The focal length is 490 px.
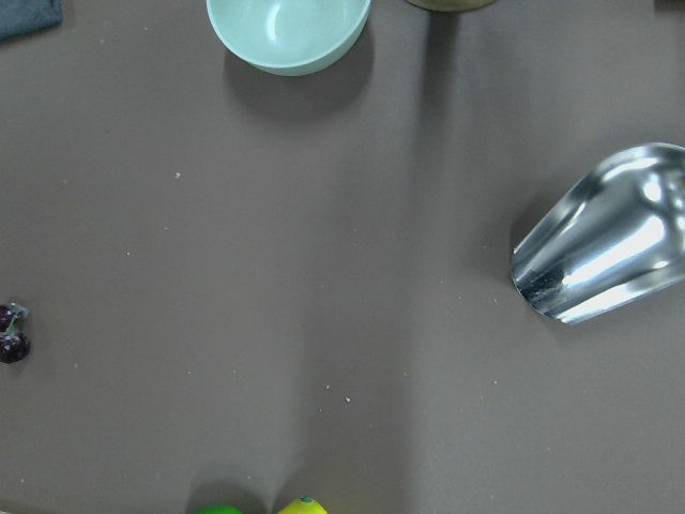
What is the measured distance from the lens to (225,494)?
0.417m

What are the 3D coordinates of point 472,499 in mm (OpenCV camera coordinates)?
(100, 189, 384)

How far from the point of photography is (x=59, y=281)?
45.9cm

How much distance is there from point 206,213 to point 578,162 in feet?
1.029

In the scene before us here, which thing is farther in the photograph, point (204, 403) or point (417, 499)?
point (204, 403)

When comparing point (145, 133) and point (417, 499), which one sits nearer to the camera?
point (417, 499)

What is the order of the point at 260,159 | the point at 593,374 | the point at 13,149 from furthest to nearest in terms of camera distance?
the point at 13,149 > the point at 260,159 > the point at 593,374

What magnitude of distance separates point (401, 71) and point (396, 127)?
0.162 ft

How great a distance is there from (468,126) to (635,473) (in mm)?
294

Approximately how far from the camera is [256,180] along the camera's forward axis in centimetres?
43.5

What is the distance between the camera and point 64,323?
1.493 ft

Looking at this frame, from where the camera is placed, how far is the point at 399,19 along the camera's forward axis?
16.69 inches

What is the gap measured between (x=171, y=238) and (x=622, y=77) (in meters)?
0.398

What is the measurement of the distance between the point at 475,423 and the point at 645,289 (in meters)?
0.159

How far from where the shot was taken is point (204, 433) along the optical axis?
424mm

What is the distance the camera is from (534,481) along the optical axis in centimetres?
37.7

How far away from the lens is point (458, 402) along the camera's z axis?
1.283 ft

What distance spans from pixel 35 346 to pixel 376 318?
31.8 cm

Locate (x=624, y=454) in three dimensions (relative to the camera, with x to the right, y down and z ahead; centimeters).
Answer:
(20.9, 14.9, 36.8)

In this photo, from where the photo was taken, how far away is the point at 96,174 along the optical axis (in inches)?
18.18

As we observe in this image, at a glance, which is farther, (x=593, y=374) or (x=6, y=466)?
(x=6, y=466)

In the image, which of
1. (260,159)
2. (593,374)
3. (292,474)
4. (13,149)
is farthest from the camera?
(13,149)

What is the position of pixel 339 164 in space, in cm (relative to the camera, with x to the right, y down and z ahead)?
(-0.3, -7.8, 42.3)
